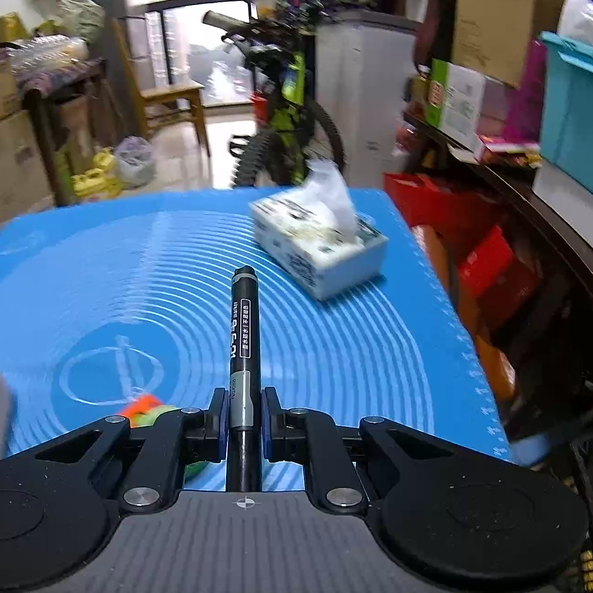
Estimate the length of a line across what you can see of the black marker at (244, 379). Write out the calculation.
True size ≈ 1.2 cm
Edges: (229, 379), (260, 379)
Size in the image = 260 - 229 = 31 px
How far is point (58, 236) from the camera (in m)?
0.468
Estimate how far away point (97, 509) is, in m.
0.050
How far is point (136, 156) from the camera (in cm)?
156.1
